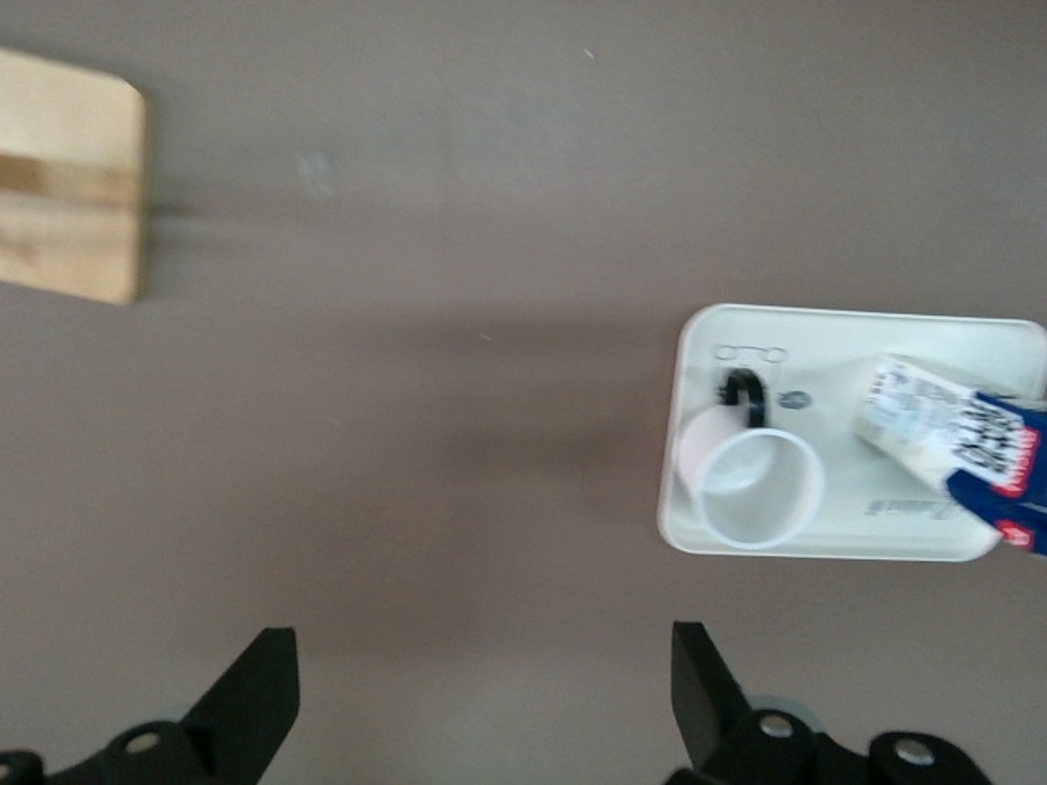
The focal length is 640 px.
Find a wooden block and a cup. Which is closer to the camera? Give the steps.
Wooden block: at (74, 121), depth ≈ 44.6 cm
Cup: at (750, 475), depth ≈ 54.7 cm
Compare the depths: 44.6 < 54.7
Answer: wooden block
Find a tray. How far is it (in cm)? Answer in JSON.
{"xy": [812, 355], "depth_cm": 51.9}
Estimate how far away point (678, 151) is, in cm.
47.3
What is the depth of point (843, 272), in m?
0.501
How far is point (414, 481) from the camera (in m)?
0.541
